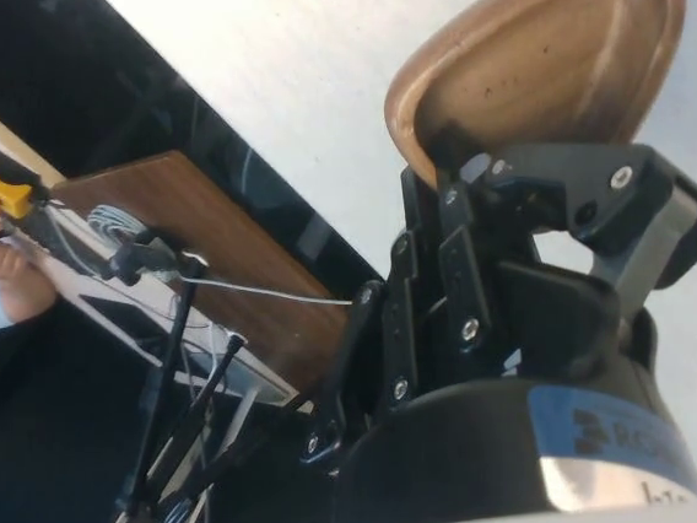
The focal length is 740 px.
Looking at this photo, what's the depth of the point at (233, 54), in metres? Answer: 0.53 m
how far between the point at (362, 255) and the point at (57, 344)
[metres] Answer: 2.49 m
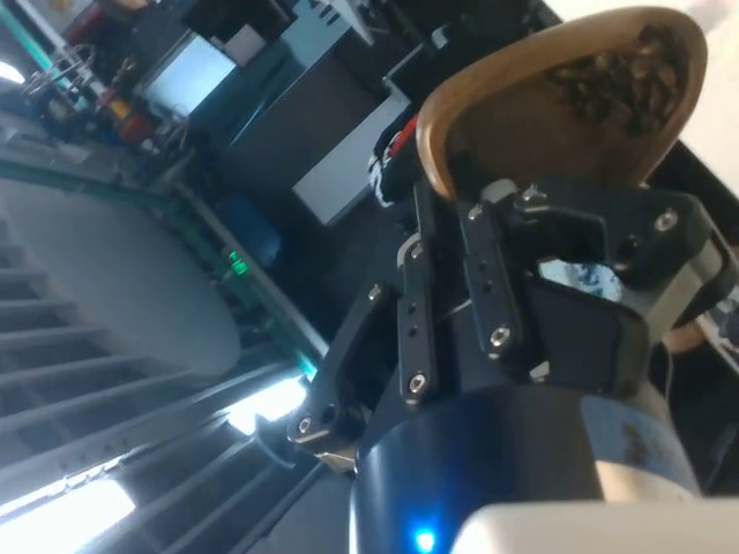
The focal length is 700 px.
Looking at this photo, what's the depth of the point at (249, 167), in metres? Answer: 4.51 m
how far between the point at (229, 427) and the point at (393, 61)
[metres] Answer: 2.33 m
